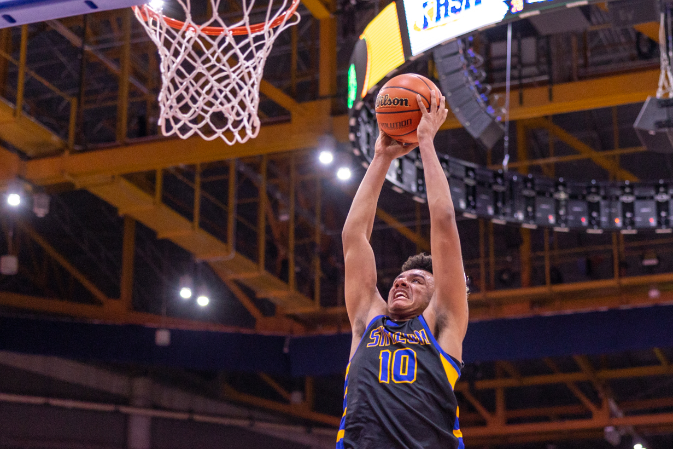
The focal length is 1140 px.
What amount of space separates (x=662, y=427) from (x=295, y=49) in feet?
43.6

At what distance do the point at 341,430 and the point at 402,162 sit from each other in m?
9.83

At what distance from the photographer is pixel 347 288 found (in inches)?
178

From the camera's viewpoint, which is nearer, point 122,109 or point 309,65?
point 122,109

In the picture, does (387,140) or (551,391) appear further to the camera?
(551,391)

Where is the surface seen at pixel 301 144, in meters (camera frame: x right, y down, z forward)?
(-0.45, -1.02, 14.76)

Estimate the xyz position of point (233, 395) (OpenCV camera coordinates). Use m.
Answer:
(-2.36, 3.91, 26.12)

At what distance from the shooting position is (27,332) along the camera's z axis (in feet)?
64.4

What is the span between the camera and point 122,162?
598 inches

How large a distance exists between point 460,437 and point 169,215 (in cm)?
1265

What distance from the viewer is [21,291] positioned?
972 inches

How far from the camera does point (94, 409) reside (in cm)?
2487

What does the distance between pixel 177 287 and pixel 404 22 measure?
14.5m

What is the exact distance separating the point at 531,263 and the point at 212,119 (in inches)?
303

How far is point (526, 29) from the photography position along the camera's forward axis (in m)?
13.8

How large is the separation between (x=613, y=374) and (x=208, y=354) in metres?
8.35

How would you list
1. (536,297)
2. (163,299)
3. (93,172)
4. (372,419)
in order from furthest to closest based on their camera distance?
(163,299) → (536,297) → (93,172) → (372,419)

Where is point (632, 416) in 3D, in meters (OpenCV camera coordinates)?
(6.38, 4.14, 24.23)

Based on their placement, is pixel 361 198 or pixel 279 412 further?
pixel 279 412

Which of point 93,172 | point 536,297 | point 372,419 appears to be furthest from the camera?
point 536,297

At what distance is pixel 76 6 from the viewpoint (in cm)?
570

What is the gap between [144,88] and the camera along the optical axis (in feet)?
51.8

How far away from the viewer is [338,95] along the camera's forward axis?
49.5 ft
